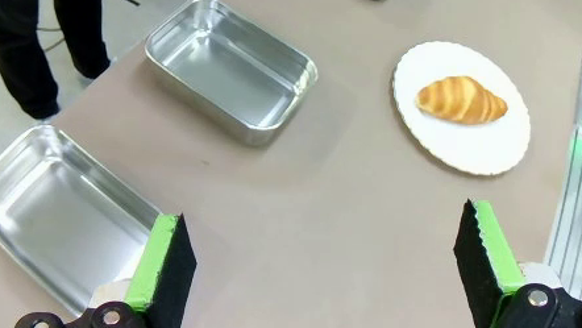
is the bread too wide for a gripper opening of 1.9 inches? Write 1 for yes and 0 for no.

1

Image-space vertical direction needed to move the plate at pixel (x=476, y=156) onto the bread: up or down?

Up.

